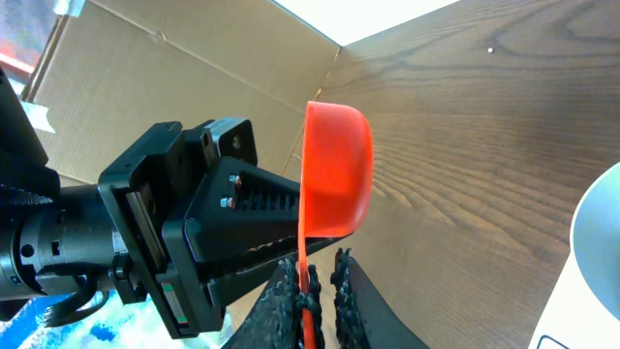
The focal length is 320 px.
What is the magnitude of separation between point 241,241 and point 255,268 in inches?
0.69

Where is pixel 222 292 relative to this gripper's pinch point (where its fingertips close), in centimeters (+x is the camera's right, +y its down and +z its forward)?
(-3.8, 1.9, 4.7)

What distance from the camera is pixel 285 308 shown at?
72 millimetres

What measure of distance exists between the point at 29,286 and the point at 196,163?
0.094 m

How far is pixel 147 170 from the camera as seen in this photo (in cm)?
12.9

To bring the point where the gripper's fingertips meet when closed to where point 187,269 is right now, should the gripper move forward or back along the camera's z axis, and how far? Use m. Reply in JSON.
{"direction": "forward", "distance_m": 0.037}

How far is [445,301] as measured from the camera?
33.7 cm

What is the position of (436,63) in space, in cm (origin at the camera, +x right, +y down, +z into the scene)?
(20.9, -17.7, 50.5)

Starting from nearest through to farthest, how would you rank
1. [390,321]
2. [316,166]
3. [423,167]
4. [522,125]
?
[390,321] → [316,166] → [522,125] → [423,167]

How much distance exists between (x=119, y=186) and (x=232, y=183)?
51mm

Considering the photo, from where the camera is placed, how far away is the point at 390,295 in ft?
1.322

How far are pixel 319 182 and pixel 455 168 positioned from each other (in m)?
0.331

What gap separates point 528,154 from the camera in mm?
321

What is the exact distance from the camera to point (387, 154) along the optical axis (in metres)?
0.523

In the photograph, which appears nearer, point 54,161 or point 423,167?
point 423,167

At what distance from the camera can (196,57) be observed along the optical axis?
2.506 feet

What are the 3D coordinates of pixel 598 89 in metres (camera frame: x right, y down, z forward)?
(0.270, -0.077, 0.289)

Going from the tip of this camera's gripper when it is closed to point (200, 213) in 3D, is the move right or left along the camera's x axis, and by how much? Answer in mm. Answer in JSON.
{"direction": "left", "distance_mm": 44}

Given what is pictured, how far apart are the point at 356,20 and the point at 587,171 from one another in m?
0.598

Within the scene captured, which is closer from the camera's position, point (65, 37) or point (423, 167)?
point (423, 167)

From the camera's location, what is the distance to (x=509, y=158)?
338 millimetres

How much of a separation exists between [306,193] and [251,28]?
787 mm

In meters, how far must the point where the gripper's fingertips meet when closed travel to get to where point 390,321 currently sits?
0.035

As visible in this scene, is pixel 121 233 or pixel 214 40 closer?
pixel 121 233

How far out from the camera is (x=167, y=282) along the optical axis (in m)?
0.137

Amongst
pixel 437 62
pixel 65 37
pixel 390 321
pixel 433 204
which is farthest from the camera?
pixel 65 37

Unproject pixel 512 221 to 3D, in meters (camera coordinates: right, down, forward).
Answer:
(0.204, 0.048, 0.309)
